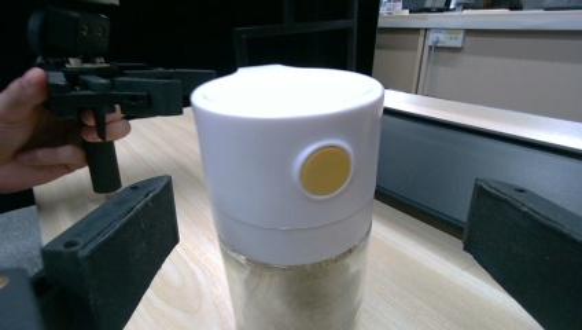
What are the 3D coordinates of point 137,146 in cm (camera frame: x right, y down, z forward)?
(-21.4, -2.6, 41.8)

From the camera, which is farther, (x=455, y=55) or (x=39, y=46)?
(x=455, y=55)

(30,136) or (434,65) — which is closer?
(30,136)

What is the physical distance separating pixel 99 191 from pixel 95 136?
0.06 m

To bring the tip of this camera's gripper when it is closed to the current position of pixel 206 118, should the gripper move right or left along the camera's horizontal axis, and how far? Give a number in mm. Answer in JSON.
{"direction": "left", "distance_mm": 26}

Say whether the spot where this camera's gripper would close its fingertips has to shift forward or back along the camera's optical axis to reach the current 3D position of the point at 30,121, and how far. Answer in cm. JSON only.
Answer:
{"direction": "forward", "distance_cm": 12.4}

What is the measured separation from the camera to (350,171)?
0.06m

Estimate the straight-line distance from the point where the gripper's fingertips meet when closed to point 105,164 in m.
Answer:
0.23

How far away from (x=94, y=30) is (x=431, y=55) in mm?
1425

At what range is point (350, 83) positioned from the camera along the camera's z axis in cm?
7.2

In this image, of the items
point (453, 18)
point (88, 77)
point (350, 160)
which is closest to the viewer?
point (350, 160)

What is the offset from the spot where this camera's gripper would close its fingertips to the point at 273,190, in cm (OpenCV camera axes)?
(-1.2, -0.1, -5.2)

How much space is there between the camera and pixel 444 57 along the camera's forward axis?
132.9 centimetres

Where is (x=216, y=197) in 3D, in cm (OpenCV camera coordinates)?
(-1.8, 0.8, 7.2)

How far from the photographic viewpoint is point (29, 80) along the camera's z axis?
0.21 metres

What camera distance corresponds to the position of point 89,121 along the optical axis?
243 millimetres

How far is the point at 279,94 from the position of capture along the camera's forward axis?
0.06 metres

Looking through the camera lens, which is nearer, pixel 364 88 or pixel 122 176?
pixel 364 88

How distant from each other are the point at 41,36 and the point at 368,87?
0.27 metres

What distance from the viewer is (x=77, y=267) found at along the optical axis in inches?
1.94

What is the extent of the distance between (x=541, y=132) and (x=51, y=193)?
61.9cm

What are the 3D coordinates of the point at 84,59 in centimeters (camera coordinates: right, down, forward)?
(-16.7, -8.5, 23.9)

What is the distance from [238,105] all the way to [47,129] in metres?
0.28

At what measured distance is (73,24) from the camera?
0.730 ft

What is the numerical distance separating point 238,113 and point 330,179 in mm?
22

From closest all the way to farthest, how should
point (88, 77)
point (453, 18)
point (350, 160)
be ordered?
point (350, 160) < point (88, 77) < point (453, 18)

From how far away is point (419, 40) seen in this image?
4.417 ft
